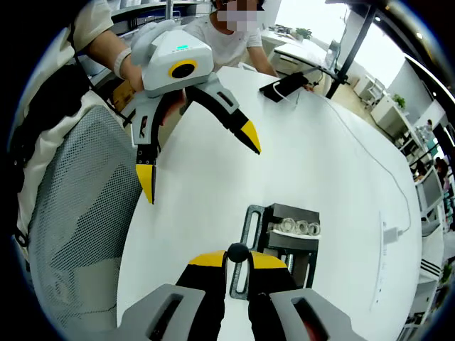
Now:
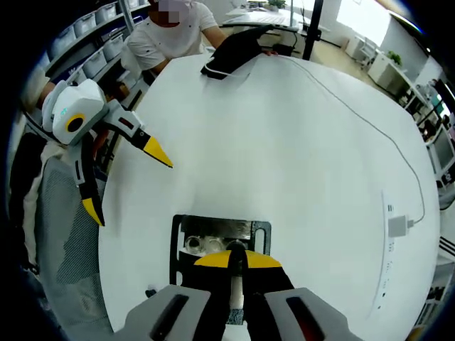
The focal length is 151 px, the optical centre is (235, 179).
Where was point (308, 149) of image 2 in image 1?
[338, 171]
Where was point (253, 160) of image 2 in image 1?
[307, 171]
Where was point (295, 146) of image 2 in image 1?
[330, 167]
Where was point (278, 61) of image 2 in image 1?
[315, 98]
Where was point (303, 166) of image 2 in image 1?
[336, 182]
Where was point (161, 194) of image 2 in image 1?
[235, 183]
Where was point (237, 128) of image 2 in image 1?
[294, 145]
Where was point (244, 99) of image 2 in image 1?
[296, 123]
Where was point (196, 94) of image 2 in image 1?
[257, 107]
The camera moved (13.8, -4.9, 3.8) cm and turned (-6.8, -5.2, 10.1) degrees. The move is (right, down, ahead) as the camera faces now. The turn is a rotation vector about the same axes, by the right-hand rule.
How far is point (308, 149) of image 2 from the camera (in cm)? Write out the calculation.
Same point in image 1: (338, 171)
Lens distortion: too large to triangulate
Depth by eye ≈ 23.5 cm
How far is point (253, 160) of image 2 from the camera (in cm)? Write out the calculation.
Same point in image 1: (307, 171)
Lens distortion: too large to triangulate
Depth by eye ≈ 23.0 cm
